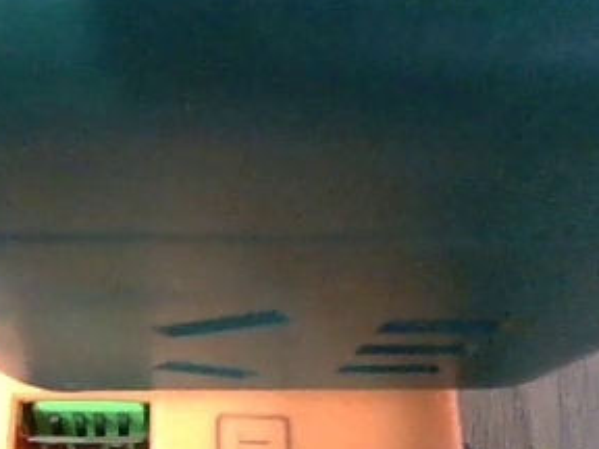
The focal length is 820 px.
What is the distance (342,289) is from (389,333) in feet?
0.041

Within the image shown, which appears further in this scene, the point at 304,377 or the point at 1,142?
the point at 304,377

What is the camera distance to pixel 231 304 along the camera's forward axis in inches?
2.48

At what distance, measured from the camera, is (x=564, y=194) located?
4.9cm

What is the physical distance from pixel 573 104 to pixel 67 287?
37mm

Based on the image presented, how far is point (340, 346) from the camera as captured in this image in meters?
0.075

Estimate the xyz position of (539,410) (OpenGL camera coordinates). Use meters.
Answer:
(0.033, -0.026, -0.116)

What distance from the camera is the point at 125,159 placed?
43 millimetres

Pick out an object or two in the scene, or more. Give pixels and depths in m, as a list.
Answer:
- green plug (269, 42): 0.038 m

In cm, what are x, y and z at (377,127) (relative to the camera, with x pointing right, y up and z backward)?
(0.4, 0.5, -4.2)

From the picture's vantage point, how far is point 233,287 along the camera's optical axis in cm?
6.0

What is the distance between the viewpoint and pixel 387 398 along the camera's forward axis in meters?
0.091

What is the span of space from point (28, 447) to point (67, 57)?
6.1cm

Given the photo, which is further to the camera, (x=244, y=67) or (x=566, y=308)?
(x=566, y=308)

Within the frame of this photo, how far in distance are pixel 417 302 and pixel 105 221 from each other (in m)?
0.027

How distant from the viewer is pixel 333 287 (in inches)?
2.40

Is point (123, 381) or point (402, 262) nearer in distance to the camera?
point (402, 262)

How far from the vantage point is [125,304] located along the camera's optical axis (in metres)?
0.062
